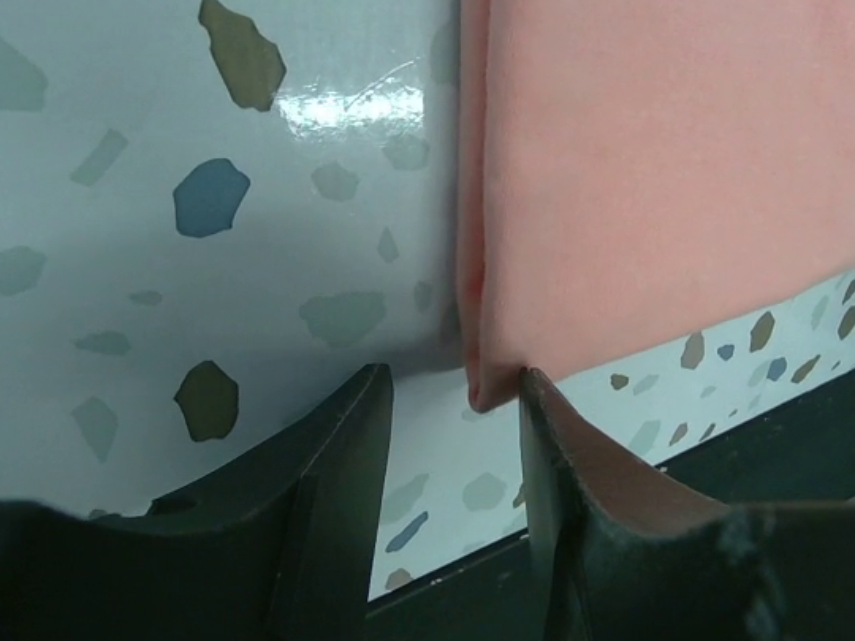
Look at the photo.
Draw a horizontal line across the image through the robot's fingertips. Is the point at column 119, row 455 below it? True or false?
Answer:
true
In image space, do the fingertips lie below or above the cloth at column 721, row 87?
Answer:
below
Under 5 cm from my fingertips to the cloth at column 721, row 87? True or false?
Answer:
false
